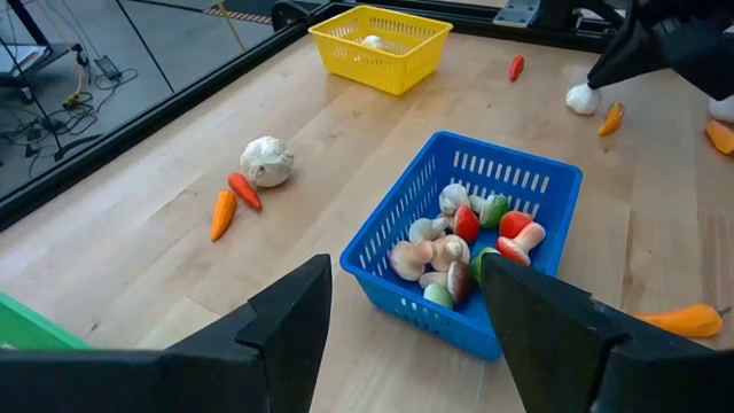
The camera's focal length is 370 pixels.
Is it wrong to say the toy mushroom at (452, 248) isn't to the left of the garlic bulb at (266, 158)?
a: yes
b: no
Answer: b
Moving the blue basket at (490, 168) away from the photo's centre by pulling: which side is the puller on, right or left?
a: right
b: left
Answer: a
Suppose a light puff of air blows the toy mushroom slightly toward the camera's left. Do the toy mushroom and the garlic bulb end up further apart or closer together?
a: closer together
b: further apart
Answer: a
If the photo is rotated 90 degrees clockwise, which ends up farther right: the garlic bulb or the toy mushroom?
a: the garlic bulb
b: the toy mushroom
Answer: a
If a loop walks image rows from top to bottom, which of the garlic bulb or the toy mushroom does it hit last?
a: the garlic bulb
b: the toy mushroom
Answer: b
